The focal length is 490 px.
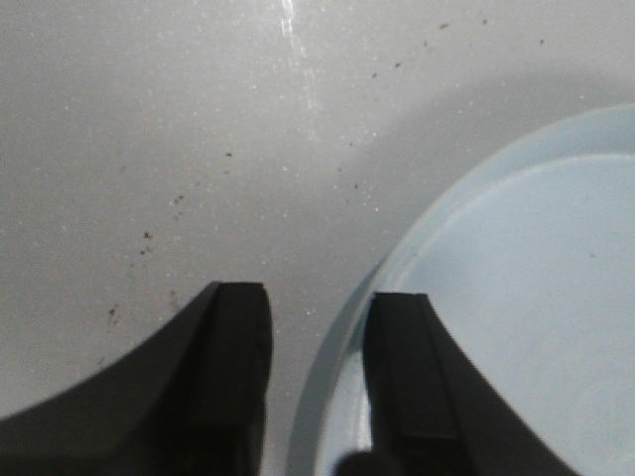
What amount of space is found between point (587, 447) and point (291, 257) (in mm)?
103

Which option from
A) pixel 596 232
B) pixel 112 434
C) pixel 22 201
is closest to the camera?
pixel 112 434

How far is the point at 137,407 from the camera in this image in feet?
0.22

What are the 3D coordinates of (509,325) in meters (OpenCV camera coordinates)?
(0.053, 0.031, 0.137)

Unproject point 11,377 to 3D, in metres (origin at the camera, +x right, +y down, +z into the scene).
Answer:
(-0.073, 0.038, 0.116)

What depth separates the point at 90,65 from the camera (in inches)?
4.72

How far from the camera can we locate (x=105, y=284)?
0.393ft

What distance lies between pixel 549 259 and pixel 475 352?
0.111ft

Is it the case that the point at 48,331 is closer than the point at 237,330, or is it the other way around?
the point at 237,330

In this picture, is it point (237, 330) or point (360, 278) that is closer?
point (237, 330)

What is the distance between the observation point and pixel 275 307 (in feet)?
0.42

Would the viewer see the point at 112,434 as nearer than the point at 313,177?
Yes

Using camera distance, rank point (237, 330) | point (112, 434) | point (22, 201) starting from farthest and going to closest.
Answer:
1. point (22, 201)
2. point (237, 330)
3. point (112, 434)

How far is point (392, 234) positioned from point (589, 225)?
59mm

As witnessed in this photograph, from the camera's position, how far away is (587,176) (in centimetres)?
14.2

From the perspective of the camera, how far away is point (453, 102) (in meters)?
0.14

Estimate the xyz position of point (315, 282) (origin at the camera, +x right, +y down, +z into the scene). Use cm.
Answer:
(-0.1, 1.8, 12.9)

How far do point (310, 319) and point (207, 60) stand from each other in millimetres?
72

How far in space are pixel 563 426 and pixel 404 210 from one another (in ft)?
0.26

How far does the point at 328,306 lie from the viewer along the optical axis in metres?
0.13

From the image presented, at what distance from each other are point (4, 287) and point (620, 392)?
16.9 centimetres

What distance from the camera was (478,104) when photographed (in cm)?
13.8

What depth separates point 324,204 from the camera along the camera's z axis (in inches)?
5.10
